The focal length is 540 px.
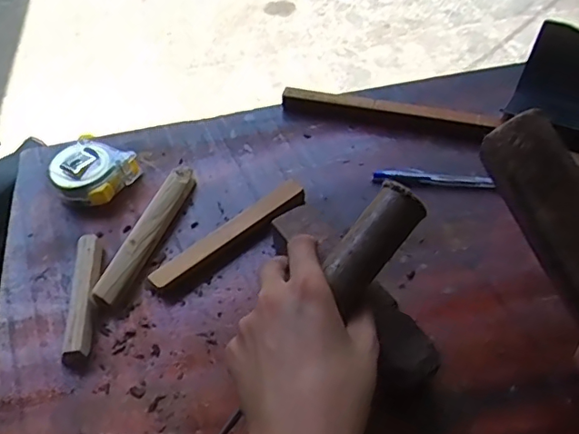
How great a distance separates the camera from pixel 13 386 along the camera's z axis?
406 mm

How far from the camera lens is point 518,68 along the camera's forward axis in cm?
68.7

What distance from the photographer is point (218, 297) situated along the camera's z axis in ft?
1.451

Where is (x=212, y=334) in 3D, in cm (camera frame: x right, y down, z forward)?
(-6.0, 9.1, 42.0)

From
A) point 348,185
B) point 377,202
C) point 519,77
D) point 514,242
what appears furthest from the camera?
point 519,77

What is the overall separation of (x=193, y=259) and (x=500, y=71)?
0.470 metres

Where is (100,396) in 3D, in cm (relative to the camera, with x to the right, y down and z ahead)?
(-13.7, 13.0, 39.5)

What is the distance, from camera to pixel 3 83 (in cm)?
243.0

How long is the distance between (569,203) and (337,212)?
20.1 centimetres

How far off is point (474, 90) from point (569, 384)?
1.296 feet

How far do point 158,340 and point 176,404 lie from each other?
54 millimetres

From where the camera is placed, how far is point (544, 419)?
38.2cm

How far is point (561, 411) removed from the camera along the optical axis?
1.264 ft

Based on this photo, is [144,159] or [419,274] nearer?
[419,274]

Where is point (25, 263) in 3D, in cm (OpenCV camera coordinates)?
(-23.0, 4.1, 47.4)

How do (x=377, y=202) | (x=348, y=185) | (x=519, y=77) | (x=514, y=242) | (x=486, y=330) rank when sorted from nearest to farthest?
(x=377, y=202)
(x=486, y=330)
(x=514, y=242)
(x=348, y=185)
(x=519, y=77)

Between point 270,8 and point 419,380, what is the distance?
8.673 feet

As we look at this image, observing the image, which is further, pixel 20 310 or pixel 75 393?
pixel 20 310

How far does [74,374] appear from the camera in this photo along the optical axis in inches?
15.96

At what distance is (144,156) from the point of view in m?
0.554

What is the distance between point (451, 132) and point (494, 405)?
27.6 centimetres

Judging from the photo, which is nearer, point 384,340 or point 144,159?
point 384,340

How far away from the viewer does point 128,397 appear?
393 mm
